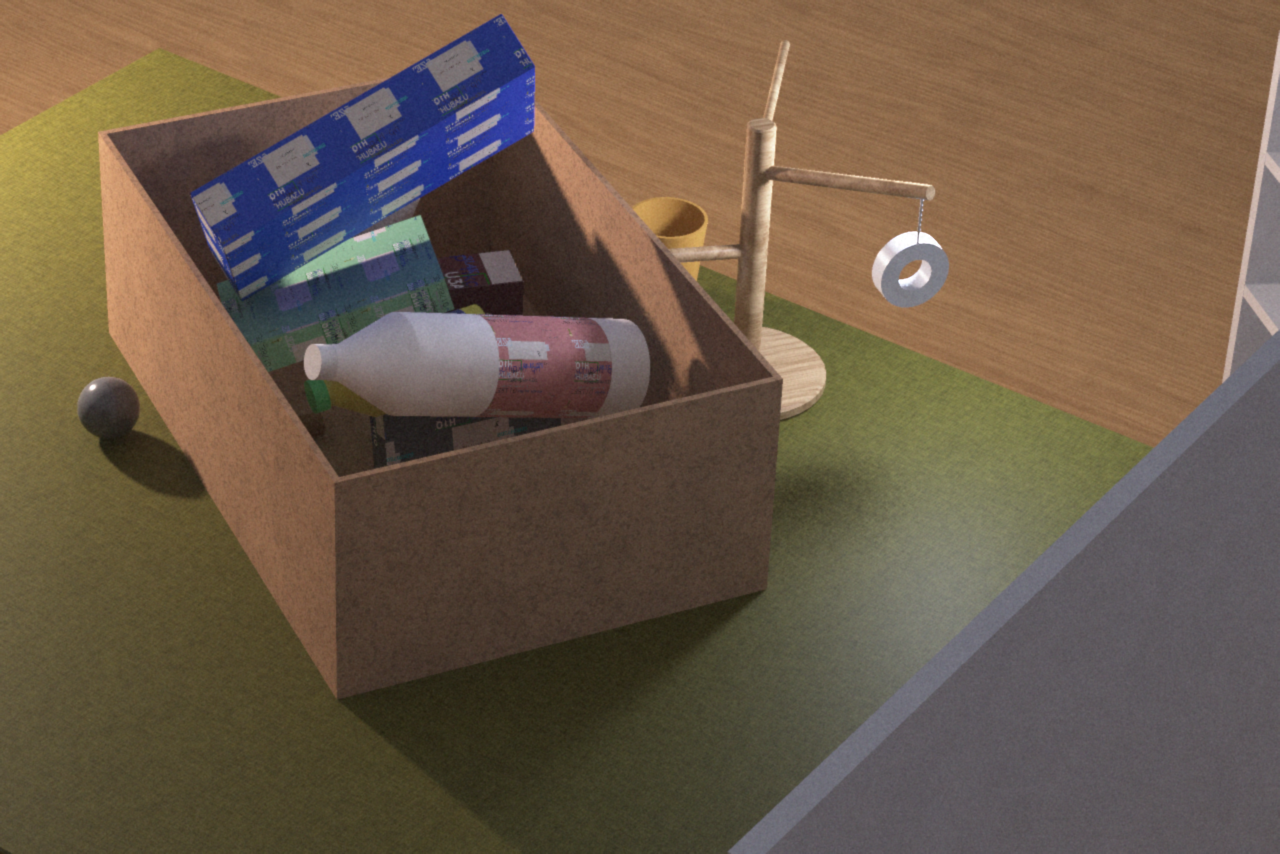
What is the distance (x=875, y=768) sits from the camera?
229.1cm

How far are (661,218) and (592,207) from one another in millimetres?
185

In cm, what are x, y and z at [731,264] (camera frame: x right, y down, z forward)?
(12.4, -22.1, 471.1)

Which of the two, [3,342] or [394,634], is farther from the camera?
[3,342]

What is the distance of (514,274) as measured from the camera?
3.239 m

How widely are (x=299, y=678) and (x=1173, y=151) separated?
244.8cm

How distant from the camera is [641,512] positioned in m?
2.909

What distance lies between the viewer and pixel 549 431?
2.820 meters

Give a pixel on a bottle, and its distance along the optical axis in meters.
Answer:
(490, 365), 2.938 meters

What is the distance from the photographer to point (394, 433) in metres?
3.085

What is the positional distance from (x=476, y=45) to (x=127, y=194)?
0.398m

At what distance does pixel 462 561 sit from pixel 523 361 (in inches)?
7.96

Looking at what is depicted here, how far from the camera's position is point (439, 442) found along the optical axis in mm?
3107

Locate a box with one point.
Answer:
(368, 157)

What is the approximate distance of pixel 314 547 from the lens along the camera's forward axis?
2.838 m

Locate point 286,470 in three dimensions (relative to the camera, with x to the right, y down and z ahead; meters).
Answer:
(-0.292, 0.036, 2.864)

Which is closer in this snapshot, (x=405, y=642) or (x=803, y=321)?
(x=405, y=642)

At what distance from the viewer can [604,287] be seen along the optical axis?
10.498 feet

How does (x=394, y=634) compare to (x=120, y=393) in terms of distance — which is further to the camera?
(x=120, y=393)
